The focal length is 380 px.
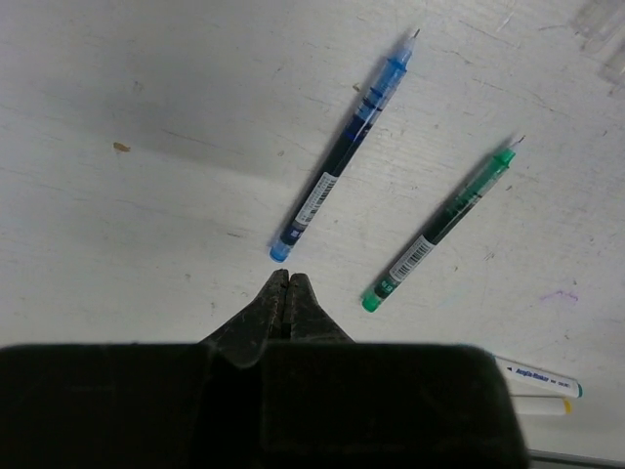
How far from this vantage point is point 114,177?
0.181 meters

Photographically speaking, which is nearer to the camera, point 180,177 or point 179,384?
point 179,384

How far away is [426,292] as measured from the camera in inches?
9.31

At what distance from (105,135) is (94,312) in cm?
12.1

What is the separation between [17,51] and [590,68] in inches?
9.11

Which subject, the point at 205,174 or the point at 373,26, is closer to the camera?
the point at 373,26

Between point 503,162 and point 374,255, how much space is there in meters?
0.080

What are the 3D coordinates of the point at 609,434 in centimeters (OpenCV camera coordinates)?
(29.2, 18.8, 36.5)

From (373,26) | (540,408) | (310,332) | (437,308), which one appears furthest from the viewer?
(540,408)

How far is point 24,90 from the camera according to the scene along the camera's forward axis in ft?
0.511

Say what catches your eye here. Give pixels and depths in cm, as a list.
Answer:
- green pen (445, 222): 19.5 cm
- blue pen (344, 155): 17.0 cm

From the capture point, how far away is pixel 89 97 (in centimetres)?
15.8

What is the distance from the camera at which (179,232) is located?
0.202m

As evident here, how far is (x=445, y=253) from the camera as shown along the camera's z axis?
0.714ft

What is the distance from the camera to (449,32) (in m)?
0.149

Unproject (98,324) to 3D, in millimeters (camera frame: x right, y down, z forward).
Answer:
(-132, 55, 243)

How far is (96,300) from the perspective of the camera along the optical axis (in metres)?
0.230

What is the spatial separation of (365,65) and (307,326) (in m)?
0.114
